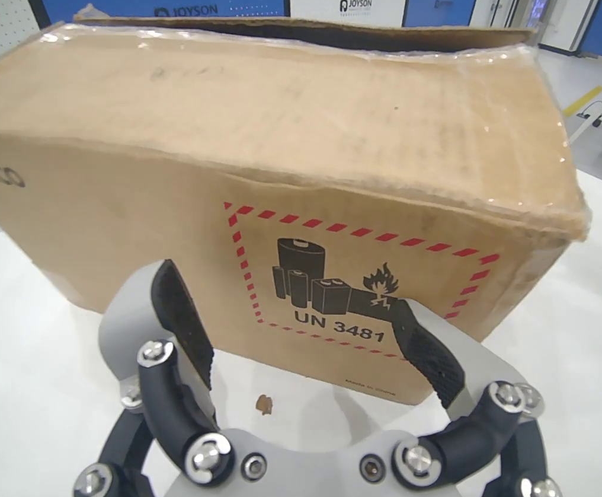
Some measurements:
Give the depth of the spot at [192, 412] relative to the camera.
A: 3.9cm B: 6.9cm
B
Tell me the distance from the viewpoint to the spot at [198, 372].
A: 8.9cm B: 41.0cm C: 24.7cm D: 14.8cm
A
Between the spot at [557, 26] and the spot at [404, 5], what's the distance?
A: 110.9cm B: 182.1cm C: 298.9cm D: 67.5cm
C
